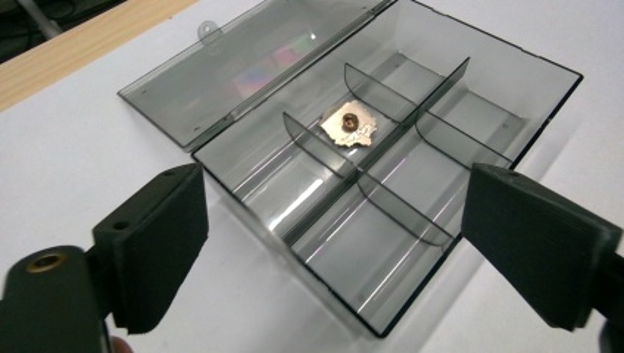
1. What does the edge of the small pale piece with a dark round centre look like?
Its edge is jagged and irregular.
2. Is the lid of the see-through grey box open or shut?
Open
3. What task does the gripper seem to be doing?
Picking or placing a small item in a box
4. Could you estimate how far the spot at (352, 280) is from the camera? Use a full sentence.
Relative to the camera, the spot at (352, 280) sits at a depth of 0.170 m.
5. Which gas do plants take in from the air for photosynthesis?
Carbon dioxide
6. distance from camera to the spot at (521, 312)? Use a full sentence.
Along the camera's viewing axis, the spot at (521, 312) is 0.159 m out.
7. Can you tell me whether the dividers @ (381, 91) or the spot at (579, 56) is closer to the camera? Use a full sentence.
Weighing the dividers @ (381, 91) against the spot at (579, 56) for camera distance, the nearer is the dividers @ (381, 91).
